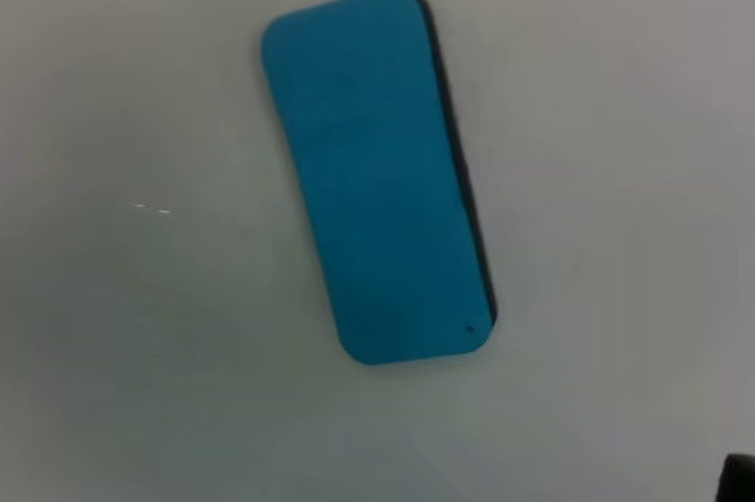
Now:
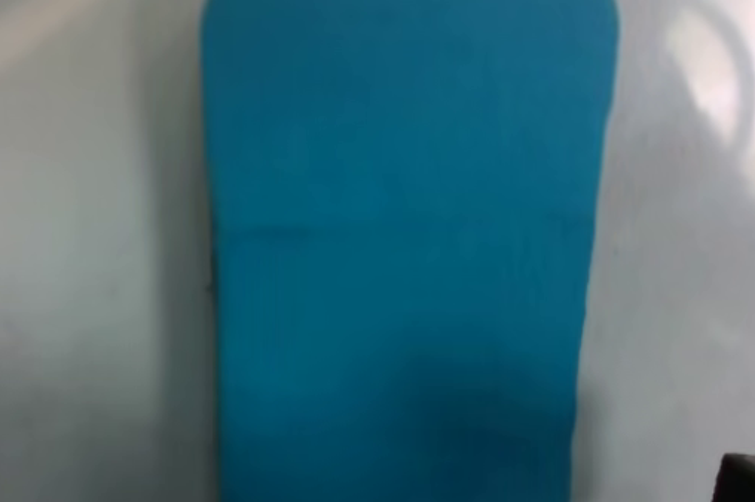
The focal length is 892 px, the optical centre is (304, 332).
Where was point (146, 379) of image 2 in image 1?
[278, 203]
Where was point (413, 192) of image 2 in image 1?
[349, 98]
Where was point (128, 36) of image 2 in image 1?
[243, 59]
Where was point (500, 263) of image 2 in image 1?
[391, 121]
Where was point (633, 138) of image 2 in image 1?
[463, 52]
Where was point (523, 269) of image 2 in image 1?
[401, 121]
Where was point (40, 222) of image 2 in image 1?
[226, 142]
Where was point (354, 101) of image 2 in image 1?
[317, 67]
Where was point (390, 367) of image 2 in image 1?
[358, 174]
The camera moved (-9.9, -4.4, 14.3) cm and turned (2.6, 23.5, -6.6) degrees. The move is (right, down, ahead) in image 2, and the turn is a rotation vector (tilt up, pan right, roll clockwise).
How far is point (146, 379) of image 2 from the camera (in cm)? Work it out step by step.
In image 1: (278, 203)
Lens distortion: small
With the camera's turn undone = (278, 203) rotated by (-2.6, -23.5, 6.6) degrees = (-98, 209)
Parallax in x = -98 - 146 = -244 px
Pixels from centre = -98 - 304 = -402 px
Depth = (focal length * move right - pixels from centre * move ahead) / parallax = (892 * (-9.9) - (-402) * 14.3) / (-244) = (-8830.8 - (-5748.6)) / (-244) = -3082.2 / (-244) = 12.6 cm
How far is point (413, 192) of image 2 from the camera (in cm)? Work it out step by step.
In image 1: (349, 98)
Lens distortion: small
With the camera's turn undone = (349, 98) rotated by (-2.6, -23.5, 6.6) degrees = (-2, 114)
Parallax in x = -2 - 413 = -415 px
Pixels from centre = -2 - 304 = -306 px
Depth = (focal length * move right - pixels from centre * move ahead) / parallax = (892 * (-9.9) - (-306) * 14.3) / (-415) = (-8830.8 - (-4375.8)) / (-415) = -4455 / (-415) = 10.7 cm
